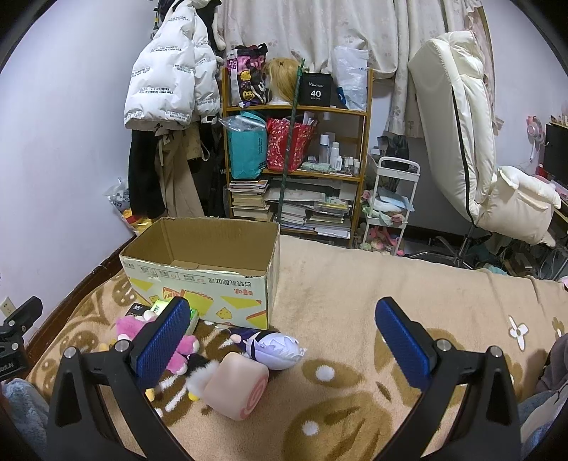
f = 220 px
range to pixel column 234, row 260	0.426 m
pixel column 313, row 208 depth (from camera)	1.118 m
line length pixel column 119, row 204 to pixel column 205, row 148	0.546 m
